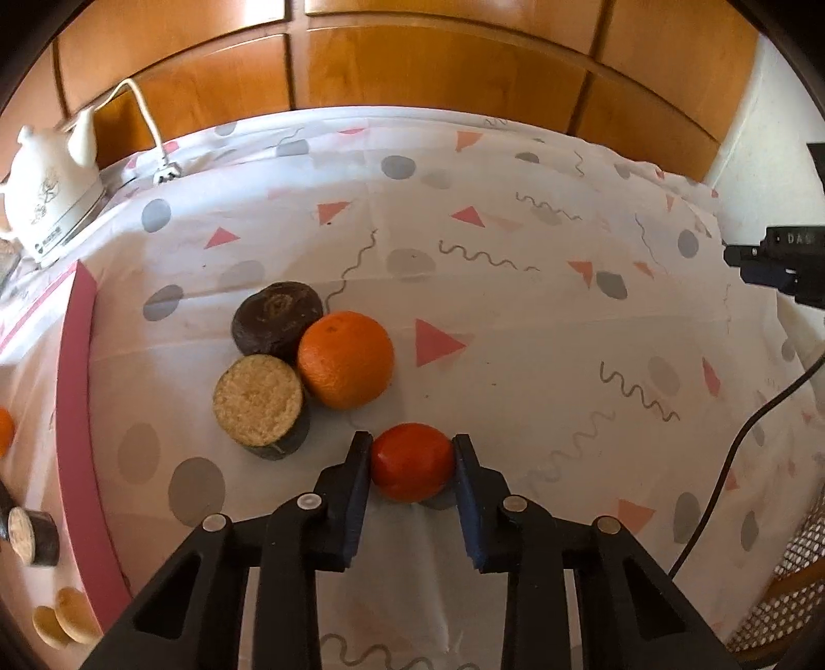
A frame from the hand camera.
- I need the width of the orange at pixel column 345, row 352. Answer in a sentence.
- The orange at pixel column 345, row 352 is approximately 36 mm in width.
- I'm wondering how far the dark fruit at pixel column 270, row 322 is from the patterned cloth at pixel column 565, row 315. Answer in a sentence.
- A straight line from the patterned cloth at pixel column 565, row 315 to the dark fruit at pixel column 270, row 322 would be 163 mm long.
